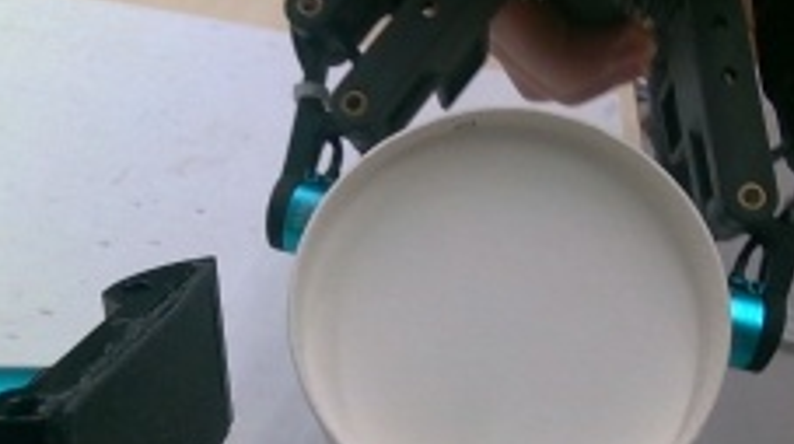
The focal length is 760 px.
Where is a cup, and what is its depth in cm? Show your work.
Pixel: (508, 288)
Endpoints: (315, 409), (715, 252)
Span in pixels = sqrt((715 - 315)^2 + (409 - 252)^2) = 430 px
Real span: about 5.6 cm
Depth = focal length * real span / span in pixels = 760 * 5.6 / 430 = 9.9 cm
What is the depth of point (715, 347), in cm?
9.8
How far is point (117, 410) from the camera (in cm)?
7.5
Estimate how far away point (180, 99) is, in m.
0.401
